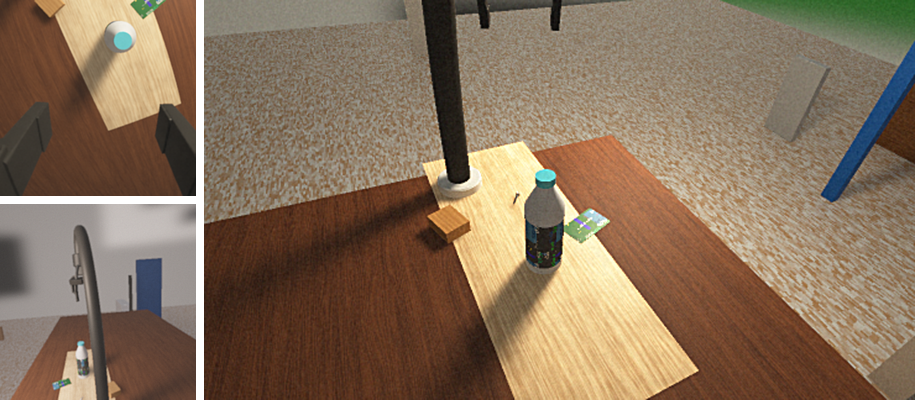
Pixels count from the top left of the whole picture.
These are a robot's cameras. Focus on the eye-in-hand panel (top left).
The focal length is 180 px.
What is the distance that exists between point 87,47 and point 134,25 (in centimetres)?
13.7

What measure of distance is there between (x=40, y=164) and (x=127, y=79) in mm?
458

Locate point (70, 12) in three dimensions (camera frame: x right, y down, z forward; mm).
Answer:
(-72, -219, 436)

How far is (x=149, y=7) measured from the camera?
0.422 m

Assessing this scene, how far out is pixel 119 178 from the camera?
2.210 feet

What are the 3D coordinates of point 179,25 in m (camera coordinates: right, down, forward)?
(0.220, -0.192, 0.437)

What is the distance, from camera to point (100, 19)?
17.38 inches

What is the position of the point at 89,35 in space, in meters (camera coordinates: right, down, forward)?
(-0.024, -0.163, 0.460)

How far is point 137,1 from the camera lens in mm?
416

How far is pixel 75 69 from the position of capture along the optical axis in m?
0.500

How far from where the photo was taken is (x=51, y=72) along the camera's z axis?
50.7 centimetres

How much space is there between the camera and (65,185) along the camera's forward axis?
705 mm

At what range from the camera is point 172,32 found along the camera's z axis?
0.446m

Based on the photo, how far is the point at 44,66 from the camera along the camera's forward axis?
19.68 inches
